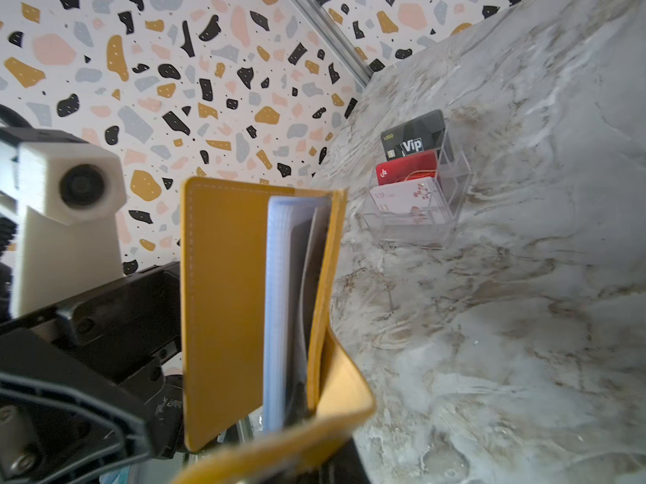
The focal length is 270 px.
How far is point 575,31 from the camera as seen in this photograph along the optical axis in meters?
0.302

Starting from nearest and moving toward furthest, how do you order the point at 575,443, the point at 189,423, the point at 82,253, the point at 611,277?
1. the point at 189,423
2. the point at 82,253
3. the point at 575,443
4. the point at 611,277

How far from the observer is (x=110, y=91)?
0.540 metres

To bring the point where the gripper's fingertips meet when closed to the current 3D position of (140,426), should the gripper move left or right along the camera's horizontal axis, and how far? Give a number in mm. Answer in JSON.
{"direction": "left", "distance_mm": 57}

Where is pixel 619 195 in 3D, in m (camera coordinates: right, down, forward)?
(0.219, -0.033, 0.207)

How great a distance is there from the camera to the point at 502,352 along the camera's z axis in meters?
0.212

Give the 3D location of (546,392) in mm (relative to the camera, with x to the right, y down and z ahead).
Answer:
(146, 93, 184)

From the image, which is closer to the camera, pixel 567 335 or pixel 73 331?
pixel 73 331

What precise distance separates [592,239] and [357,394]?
23.5 centimetres

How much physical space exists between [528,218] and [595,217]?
0.042 meters

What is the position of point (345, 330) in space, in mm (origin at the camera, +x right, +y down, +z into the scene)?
(27, 105, 347)

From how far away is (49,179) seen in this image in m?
0.112

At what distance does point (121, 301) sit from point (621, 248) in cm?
32.1

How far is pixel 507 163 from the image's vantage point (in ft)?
0.945

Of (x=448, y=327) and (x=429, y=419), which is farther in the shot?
(x=448, y=327)

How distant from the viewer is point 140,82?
55.7cm

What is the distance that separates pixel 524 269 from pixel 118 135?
723mm

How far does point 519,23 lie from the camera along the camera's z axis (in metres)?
0.376

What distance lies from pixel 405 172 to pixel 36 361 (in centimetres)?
32.7

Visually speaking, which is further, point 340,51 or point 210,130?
point 340,51

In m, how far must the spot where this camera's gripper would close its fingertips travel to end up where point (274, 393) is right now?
0.018

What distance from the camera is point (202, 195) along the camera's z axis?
0.339ft

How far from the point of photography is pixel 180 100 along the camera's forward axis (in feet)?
1.942

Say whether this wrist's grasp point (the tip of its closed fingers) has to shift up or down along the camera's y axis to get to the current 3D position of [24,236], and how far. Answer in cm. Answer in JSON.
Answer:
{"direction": "up", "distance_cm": 5.2}

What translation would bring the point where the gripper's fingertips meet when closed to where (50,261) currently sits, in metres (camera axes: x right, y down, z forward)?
(-0.127, -0.041, 0.032)

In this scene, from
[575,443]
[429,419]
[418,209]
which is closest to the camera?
[575,443]

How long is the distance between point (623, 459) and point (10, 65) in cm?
89.6
